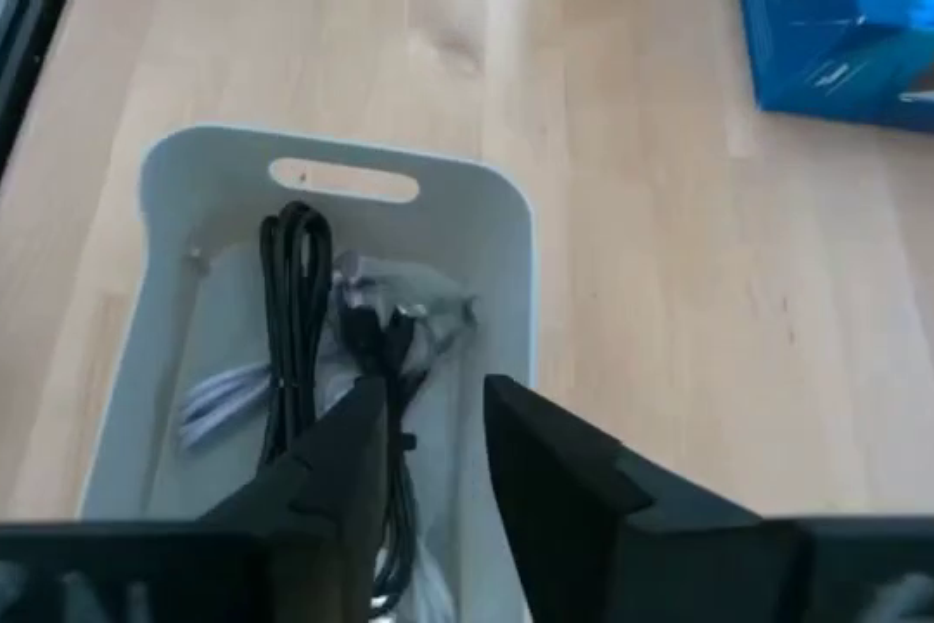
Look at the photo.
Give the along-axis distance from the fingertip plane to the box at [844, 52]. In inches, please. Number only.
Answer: 8.6
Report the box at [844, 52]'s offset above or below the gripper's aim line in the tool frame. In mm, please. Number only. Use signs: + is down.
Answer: -79
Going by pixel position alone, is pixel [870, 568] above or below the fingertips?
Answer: below
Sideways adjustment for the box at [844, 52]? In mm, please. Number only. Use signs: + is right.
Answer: 224
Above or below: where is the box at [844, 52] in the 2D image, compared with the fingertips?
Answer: above
